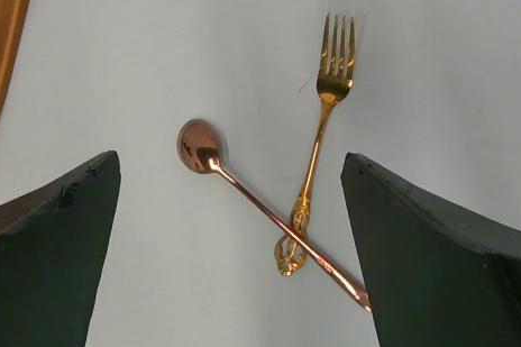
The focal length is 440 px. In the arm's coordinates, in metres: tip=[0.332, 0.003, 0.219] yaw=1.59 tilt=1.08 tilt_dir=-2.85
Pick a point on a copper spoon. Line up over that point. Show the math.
Copper spoon: pixel (198, 143)
Spot straight below the gripper: (352, 162)
Error right in the image ≈ -0.130 m
Error up in the image ≈ 0.016 m
Image right, in the arm's axes = (cos(yaw), sin(yaw)) = (cos(1.59), sin(1.59)) = (-0.019, 1.000)
Image up, in the arm's axes = (-sin(yaw), cos(yaw)) = (-1.000, -0.019)
Move = error right · image right + error up · image up = -0.130 · (-0.019, 1.000) + 0.016 · (-1.000, -0.019) = (-0.014, -0.130) m
Goal = tip + move = (0.332, 0.003) + (-0.014, -0.130) = (0.318, -0.127) m
Distance to move = √((-0.014)² + (-0.130)²) = 0.131 m
Lined up before the move (within 0.02 m)? 0.131 ≥ 0.02, so no
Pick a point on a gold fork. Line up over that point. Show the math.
Gold fork: pixel (335, 79)
Spot straight below the gripper: (352, 162)
Error right in the image ≈ -0.010 m
Error up in the image ≈ 0.062 m
Image right, in the arm's axes = (cos(yaw), sin(yaw)) = (cos(1.59), sin(1.59)) = (-0.019, 1.000)
Image up, in the arm's axes = (-sin(yaw), cos(yaw)) = (-1.000, -0.019)
Move = error right · image right + error up · image up = -0.010 · (-0.019, 1.000) + 0.062 · (-1.000, -0.019) = (-0.062, -0.011) m
Goal = tip + move = (0.332, 0.003) + (-0.062, -0.011) = (0.270, -0.008) m
Distance to move = √((-0.062)² + (-0.011)²) = 0.063 m
Lined up before the move (within 0.02 m)? 0.063 ≥ 0.02, so no
